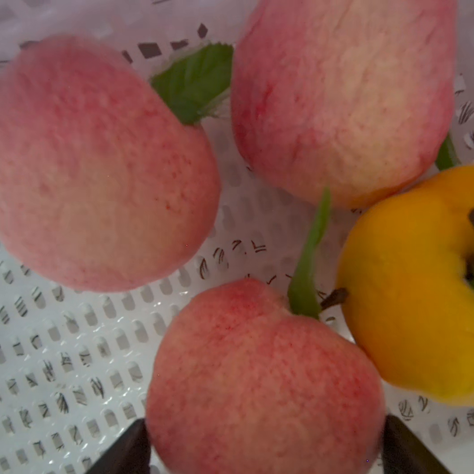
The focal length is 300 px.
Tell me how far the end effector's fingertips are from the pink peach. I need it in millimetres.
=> 29 millimeters
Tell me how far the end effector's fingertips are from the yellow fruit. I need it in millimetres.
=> 69 millimeters
